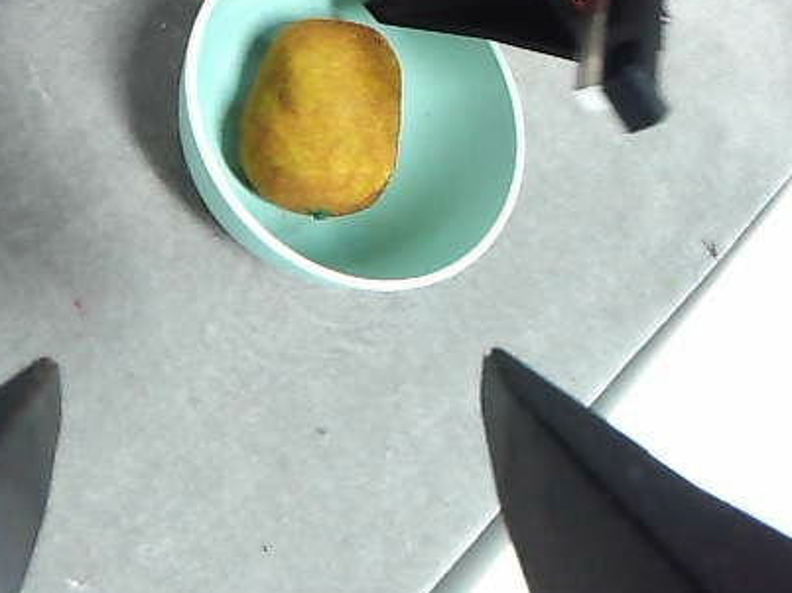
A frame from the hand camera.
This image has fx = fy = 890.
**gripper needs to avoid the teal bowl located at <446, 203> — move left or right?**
left

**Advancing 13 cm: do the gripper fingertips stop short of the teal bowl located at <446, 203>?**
yes

